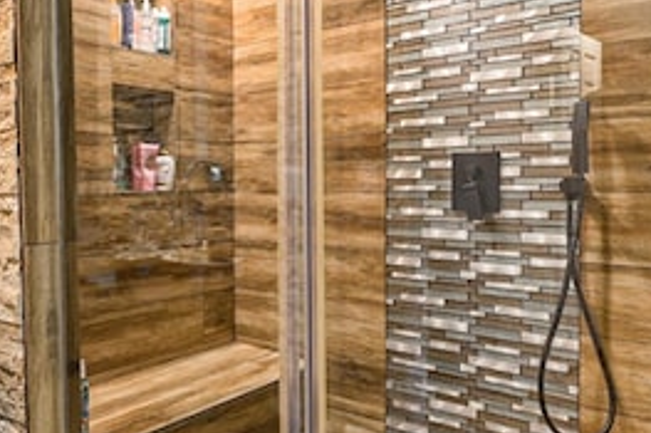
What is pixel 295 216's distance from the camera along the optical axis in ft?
4.36

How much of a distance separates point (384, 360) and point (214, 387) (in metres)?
0.51

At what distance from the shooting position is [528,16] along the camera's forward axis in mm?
1898

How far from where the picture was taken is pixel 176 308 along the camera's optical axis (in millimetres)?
2046

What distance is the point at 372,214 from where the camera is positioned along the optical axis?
6.12 feet

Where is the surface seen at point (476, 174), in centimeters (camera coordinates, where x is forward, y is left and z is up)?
(197, -41, 13)

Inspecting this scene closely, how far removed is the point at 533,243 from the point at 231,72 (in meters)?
1.02

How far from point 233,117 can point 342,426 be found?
976 millimetres

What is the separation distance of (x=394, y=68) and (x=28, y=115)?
1072 mm

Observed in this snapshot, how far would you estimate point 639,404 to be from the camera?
1882mm

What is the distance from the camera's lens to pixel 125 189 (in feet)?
6.19

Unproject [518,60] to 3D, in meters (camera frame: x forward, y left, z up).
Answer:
(1.91, -0.51, 0.45)

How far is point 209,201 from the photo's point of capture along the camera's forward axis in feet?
6.81

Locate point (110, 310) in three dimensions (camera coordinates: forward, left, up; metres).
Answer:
(1.78, 0.65, -0.28)

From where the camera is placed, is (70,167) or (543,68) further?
(543,68)

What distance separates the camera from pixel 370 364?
184 cm

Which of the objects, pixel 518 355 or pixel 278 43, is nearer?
pixel 278 43

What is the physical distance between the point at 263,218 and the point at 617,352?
1.01 meters

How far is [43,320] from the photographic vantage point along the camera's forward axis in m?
1.41

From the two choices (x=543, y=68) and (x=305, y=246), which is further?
(x=543, y=68)

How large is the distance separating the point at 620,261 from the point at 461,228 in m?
0.40
